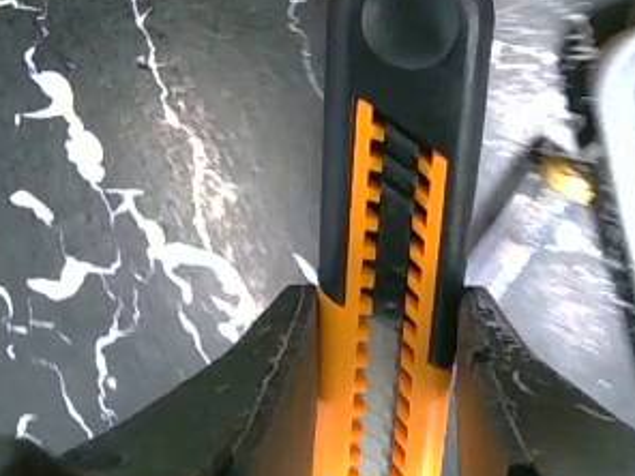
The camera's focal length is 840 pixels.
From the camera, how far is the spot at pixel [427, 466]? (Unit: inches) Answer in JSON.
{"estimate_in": 5.8}
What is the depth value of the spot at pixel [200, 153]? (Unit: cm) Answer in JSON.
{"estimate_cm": 20.5}
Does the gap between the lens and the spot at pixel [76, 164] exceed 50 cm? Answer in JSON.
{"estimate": false}
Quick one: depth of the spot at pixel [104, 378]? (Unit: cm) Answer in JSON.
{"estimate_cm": 22.8}
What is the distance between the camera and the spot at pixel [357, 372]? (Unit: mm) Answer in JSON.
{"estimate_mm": 141}
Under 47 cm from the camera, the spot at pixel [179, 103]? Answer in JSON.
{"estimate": true}
